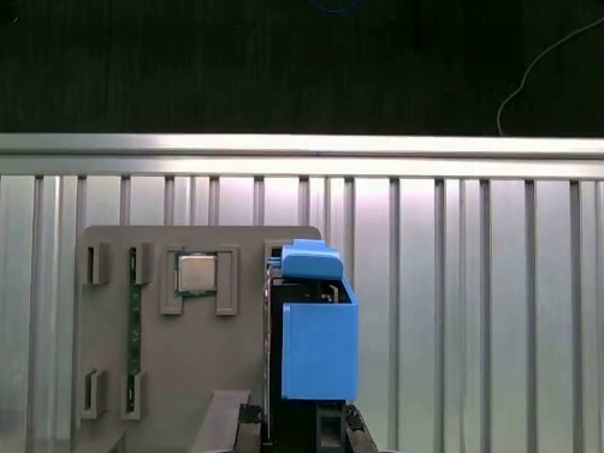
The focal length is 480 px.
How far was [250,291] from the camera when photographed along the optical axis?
405 mm

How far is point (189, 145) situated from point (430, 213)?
22.0 centimetres

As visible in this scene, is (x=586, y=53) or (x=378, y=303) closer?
(x=378, y=303)

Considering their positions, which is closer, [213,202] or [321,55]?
[213,202]

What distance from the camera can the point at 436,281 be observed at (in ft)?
1.392

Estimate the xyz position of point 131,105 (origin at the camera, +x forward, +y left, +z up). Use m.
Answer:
(1.219, 0.448, 0.319)

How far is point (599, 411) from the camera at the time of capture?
42.7 centimetres

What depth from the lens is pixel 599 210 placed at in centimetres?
43.4

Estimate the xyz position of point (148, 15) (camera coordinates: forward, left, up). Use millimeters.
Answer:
(1229, 408, 563)

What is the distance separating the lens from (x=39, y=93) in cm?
121.1

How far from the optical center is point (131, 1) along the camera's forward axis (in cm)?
122.8

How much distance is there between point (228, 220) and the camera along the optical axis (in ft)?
1.362

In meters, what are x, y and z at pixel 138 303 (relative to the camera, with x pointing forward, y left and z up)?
(0.396, 0.139, -0.065)

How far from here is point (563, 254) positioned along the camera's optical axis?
43.1 cm

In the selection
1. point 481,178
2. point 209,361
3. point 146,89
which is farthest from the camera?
point 146,89

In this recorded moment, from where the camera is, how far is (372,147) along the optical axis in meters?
0.424

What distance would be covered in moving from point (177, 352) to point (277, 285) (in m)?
0.293

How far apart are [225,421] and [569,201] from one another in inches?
13.61

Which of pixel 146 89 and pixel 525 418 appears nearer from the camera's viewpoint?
pixel 525 418

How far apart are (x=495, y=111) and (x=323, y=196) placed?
1.016 m

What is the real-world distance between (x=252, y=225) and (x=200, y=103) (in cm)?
90.0

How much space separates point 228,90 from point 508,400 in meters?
1.024

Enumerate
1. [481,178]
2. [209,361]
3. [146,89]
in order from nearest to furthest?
1. [209,361]
2. [481,178]
3. [146,89]
